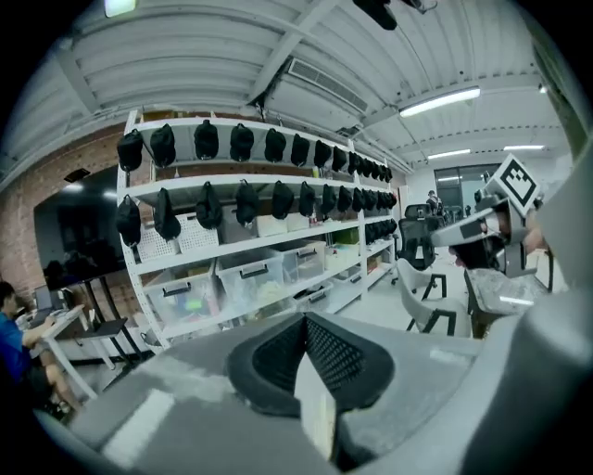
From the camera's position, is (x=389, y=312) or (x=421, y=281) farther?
(x=389, y=312)

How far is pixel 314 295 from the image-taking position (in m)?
1.15

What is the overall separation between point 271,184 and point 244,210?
0.954 feet

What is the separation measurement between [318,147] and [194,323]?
61.85 inches

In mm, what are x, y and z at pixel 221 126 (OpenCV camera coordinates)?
(-506, -738, 676)

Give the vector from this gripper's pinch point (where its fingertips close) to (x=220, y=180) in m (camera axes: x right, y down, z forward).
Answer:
(-0.468, -0.407, 0.595)

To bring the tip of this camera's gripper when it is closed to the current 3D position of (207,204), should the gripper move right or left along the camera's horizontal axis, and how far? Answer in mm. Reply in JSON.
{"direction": "left", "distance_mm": 504}

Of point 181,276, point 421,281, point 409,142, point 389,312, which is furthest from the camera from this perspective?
point 409,142

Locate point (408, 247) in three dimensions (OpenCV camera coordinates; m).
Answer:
(1.339, 0.069, 1.501)

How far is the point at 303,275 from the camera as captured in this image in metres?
1.13

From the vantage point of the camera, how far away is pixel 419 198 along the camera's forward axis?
362.4cm

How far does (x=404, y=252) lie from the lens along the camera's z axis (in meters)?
1.54

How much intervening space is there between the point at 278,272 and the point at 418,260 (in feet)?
5.38

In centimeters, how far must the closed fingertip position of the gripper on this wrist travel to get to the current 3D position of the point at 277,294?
89.4

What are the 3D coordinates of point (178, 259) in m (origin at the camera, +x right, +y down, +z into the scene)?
(-0.666, 0.096, 0.616)

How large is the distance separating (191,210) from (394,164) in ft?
14.30

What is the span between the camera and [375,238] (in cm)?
159.2

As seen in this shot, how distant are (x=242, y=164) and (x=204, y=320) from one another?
1437 mm

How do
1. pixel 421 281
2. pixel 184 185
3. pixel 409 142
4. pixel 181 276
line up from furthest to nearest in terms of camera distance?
pixel 409 142 → pixel 181 276 → pixel 421 281 → pixel 184 185

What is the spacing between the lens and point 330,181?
3.825 ft

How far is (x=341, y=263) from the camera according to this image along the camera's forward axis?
133.1 centimetres

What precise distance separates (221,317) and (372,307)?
4.968ft

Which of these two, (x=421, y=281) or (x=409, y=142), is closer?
(x=421, y=281)

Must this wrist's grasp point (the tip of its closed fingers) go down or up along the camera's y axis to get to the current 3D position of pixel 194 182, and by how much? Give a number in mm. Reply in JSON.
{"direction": "up", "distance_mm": 379}

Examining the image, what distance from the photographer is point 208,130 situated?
55.6 centimetres

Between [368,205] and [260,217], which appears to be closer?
[260,217]

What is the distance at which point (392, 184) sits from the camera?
3.26 meters
